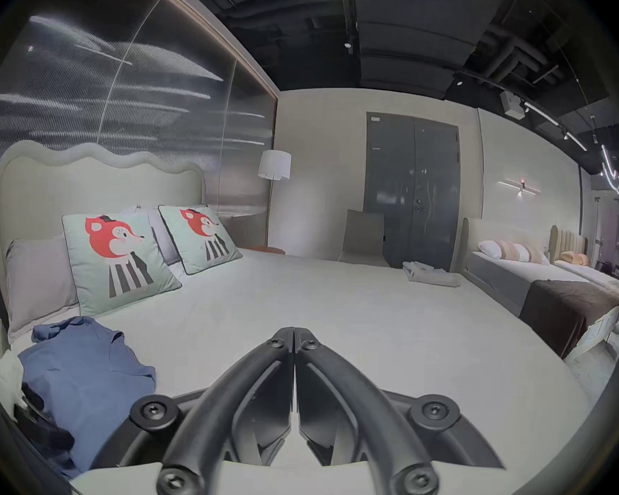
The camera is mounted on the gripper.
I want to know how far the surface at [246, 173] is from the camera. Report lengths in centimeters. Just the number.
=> 220
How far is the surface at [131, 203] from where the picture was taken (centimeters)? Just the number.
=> 81
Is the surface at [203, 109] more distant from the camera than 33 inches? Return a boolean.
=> True
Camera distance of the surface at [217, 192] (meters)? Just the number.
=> 1.74
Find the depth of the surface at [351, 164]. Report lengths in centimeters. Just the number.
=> 261
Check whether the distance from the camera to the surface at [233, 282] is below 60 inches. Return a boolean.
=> True
